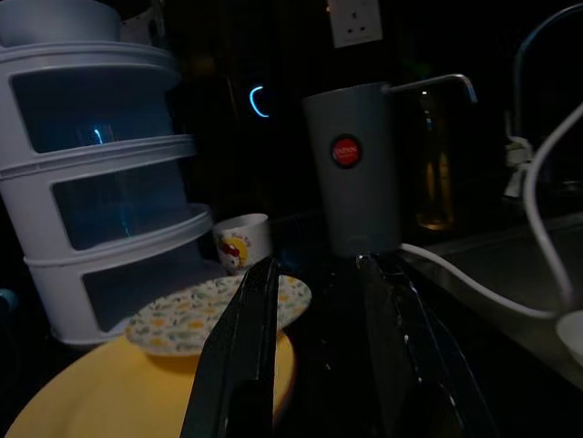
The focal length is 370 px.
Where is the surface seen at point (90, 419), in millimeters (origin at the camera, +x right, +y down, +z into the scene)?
(-154, 152, 281)

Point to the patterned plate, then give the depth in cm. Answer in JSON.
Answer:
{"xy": [196, 315], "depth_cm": 39.5}

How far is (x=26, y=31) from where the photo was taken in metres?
0.383

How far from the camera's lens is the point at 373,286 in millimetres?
96

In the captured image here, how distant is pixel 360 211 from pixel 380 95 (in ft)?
0.518

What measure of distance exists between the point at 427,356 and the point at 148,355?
35.1cm

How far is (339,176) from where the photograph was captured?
20.49 inches

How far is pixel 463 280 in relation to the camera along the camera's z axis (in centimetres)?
54.2

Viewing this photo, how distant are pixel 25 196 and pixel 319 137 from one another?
13.95 inches

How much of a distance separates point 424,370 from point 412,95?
57.6 cm

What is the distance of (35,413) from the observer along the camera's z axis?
285 millimetres

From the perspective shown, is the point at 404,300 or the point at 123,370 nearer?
the point at 404,300

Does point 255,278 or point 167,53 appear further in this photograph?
point 167,53

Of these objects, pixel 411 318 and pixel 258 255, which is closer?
pixel 411 318

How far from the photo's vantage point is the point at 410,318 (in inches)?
2.99

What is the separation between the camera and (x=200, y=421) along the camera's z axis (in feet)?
0.198

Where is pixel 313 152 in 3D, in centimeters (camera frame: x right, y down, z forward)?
(2.9, -9.4, 54.4)

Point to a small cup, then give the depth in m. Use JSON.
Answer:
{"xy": [241, 247], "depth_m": 0.530}

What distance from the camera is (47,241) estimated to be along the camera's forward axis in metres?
0.397
